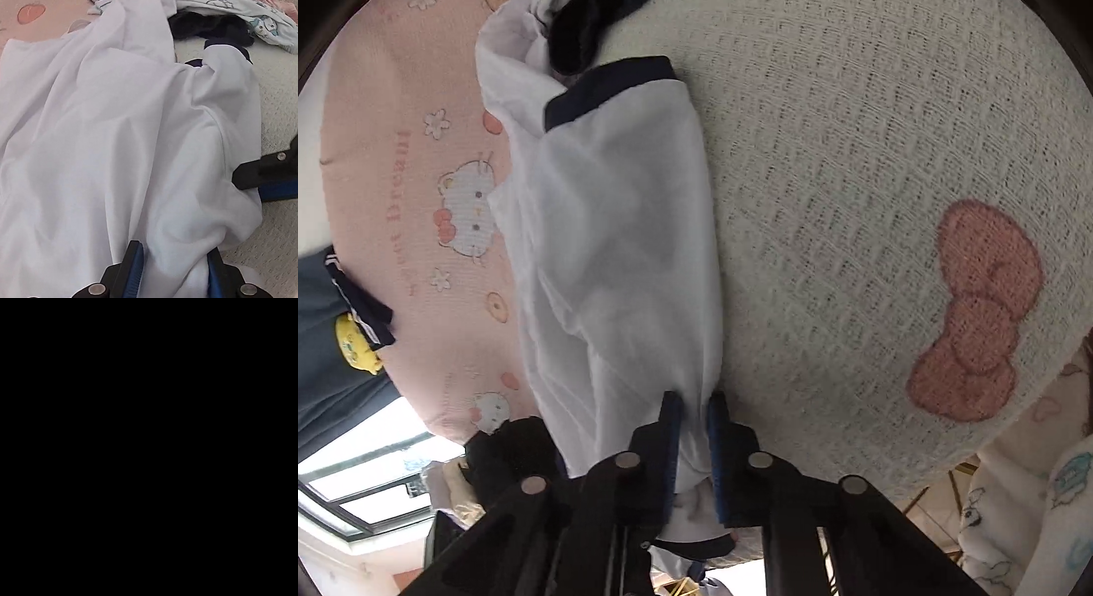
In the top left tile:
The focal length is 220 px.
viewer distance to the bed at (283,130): 19 cm.
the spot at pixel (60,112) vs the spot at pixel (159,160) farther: The spot at pixel (60,112).
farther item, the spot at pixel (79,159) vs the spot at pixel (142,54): The spot at pixel (142,54).
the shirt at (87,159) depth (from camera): 15 cm.
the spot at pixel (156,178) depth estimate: 13 cm.
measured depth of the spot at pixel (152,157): 13 cm.
